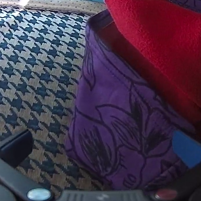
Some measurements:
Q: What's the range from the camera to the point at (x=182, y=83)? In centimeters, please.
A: approx. 14 cm
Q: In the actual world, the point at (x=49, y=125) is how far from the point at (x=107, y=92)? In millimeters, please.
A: approx. 84 mm
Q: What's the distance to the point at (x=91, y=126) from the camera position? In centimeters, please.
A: approx. 19 cm
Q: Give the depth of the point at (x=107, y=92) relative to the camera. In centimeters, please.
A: approx. 18 cm
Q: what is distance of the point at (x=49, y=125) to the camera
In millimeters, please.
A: approx. 227 mm
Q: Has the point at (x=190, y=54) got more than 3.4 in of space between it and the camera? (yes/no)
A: yes
